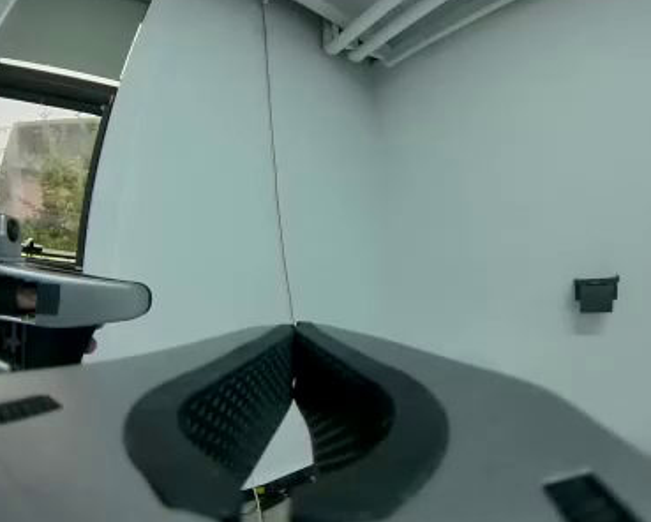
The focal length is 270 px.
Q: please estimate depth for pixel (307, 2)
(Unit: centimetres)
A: That's 109.0cm.
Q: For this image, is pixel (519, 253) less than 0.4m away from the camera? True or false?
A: false
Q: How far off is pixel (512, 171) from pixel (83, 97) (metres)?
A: About 2.047m.
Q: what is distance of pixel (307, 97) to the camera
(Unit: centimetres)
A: Approximately 129.9cm.
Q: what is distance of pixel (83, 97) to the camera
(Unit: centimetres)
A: About 77.0cm from the camera.
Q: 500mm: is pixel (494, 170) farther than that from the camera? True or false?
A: true
